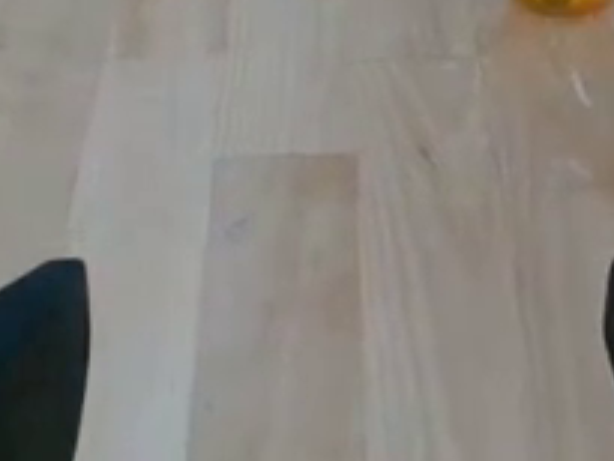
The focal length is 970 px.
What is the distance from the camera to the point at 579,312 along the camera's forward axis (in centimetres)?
28.4

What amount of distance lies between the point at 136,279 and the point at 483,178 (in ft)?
0.379

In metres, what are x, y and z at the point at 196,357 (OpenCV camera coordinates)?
(-0.032, 0.036, 0.279)

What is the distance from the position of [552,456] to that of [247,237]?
110mm

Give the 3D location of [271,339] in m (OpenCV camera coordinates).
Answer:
(-0.011, 0.031, 0.283)

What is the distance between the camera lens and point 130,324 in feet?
0.943

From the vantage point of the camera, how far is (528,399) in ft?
0.880

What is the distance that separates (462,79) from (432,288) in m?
0.091

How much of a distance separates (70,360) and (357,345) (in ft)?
0.609

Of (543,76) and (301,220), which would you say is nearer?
(301,220)

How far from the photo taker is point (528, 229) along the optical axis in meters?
0.303

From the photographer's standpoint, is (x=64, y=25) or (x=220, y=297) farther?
(x=64, y=25)

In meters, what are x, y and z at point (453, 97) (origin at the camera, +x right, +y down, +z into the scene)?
(0.051, -0.047, 0.340)

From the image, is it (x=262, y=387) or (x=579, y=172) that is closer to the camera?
(x=262, y=387)

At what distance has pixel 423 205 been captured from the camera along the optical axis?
311mm

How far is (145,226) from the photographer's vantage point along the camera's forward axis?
31.0 centimetres

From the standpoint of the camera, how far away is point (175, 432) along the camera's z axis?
0.266m

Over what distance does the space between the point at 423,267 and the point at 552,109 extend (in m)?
0.082

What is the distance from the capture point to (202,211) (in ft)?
1.028

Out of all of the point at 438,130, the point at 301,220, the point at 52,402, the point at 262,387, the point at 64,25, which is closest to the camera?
the point at 52,402

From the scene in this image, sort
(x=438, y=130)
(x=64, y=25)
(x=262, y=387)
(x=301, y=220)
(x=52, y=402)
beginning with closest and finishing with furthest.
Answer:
(x=52, y=402), (x=262, y=387), (x=301, y=220), (x=438, y=130), (x=64, y=25)

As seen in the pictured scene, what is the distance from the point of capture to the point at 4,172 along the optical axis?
1.072 ft

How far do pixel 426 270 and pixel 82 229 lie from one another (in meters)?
0.109
